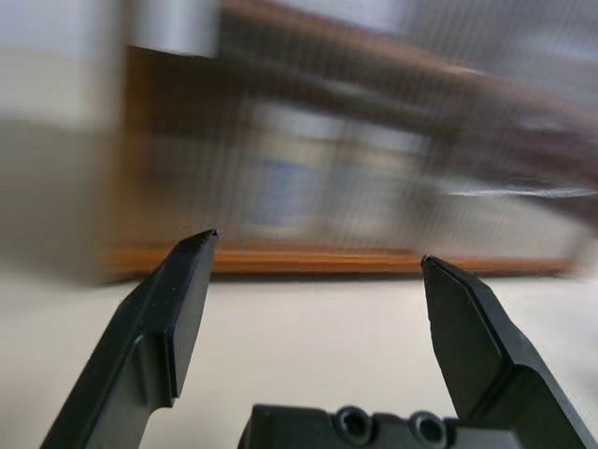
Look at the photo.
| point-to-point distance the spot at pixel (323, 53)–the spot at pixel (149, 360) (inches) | 6.0 |
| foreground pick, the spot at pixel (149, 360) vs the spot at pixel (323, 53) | spot at pixel (149, 360) |
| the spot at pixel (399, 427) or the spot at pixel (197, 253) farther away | spot at pixel (197, 253) |
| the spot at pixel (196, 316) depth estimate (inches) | 3.3 |
